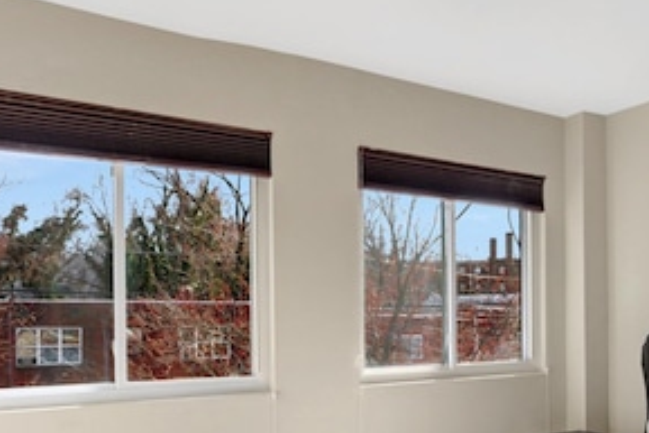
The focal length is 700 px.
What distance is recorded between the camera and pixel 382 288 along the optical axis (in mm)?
3781

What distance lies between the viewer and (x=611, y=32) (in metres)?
3.05

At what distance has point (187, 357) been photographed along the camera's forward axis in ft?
10.9

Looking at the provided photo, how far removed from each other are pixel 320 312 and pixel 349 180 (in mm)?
691

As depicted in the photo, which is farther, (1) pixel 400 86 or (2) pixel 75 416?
(1) pixel 400 86

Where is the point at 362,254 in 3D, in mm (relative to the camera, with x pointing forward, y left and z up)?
(3673, -209, -204)

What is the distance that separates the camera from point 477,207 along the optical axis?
4.11m

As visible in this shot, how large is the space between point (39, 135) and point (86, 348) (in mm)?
870

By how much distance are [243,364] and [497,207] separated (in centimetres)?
177

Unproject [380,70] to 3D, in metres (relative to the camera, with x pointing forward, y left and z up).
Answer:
(3.74, -0.31, 0.73)

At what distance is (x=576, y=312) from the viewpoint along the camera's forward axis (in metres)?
4.06

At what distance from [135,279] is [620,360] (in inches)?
107

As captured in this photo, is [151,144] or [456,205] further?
[456,205]

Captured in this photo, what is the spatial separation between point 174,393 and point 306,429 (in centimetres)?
64

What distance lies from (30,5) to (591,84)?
2593 mm

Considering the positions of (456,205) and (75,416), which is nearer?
(75,416)

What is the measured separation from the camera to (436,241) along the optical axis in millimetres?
3982

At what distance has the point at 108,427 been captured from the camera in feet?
9.98

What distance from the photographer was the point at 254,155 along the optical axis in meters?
3.47

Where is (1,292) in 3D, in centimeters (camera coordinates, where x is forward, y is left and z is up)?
(304, 124, -32)

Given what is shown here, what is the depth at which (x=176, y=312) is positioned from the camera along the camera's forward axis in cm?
332
